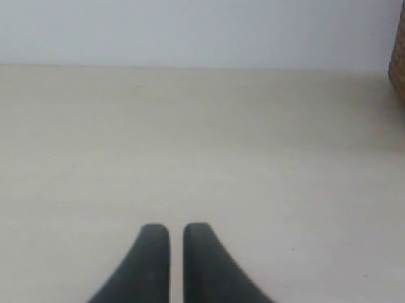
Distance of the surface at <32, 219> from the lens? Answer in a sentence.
The depth is 16.6 in.
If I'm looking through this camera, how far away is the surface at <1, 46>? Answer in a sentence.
That's 26.2 in.
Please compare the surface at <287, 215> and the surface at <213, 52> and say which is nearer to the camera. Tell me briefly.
The surface at <287, 215>, it seems.
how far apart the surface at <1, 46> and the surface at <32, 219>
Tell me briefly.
Estimated: 13.2 in.
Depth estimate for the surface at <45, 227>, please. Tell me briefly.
Roughly 16.3 in from the viewpoint.
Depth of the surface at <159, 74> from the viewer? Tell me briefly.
About 26.2 in from the camera.
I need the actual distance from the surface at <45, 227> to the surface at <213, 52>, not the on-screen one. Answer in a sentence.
I'd say 13.6 in.
